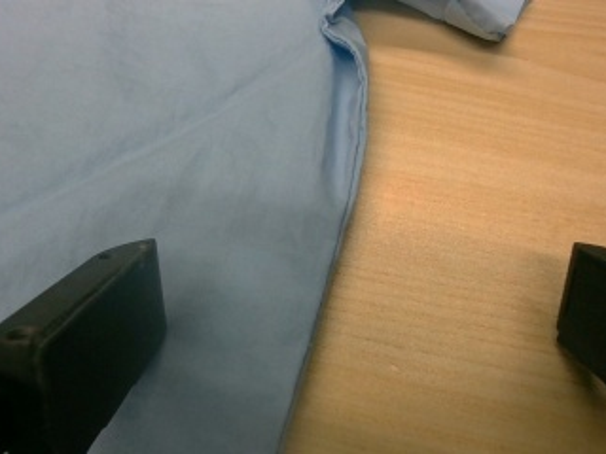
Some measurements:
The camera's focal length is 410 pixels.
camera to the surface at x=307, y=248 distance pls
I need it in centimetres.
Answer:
10.2 cm
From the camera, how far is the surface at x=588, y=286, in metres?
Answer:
0.073 m
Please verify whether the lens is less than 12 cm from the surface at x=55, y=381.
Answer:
yep
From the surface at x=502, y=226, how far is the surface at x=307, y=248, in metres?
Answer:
0.053 m
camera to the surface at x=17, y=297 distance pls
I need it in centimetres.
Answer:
10.2 cm
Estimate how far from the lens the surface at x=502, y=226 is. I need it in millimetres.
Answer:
107 mm
